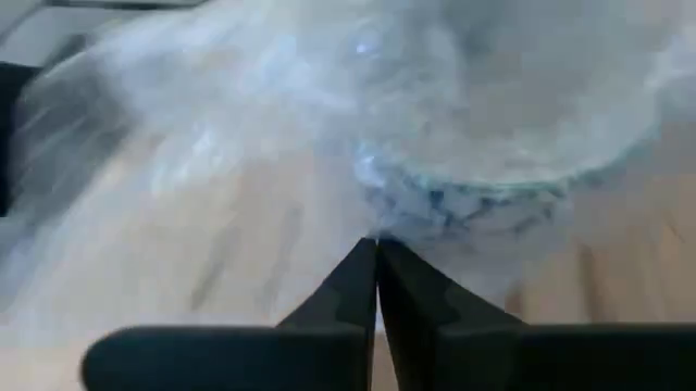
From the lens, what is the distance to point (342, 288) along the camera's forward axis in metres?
0.07

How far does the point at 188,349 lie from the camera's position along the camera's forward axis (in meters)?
0.03

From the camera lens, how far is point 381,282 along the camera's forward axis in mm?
95

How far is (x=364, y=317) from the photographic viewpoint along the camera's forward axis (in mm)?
61

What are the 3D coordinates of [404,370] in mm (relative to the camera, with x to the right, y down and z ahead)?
(13, 39, 80)

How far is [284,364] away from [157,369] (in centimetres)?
1.2

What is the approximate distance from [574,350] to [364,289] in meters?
0.04

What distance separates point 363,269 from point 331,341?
4.7cm

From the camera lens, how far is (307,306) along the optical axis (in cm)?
6.4

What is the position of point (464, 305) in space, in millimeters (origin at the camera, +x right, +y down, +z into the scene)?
(22, 20, 65)

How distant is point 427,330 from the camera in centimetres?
6.4

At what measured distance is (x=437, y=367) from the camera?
60mm

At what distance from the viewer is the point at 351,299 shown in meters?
0.07

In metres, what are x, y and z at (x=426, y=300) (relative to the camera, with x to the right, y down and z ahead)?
(0.015, 0.020, 0.068)

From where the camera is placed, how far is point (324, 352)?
0.03 metres

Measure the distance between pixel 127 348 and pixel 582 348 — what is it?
4.4 centimetres
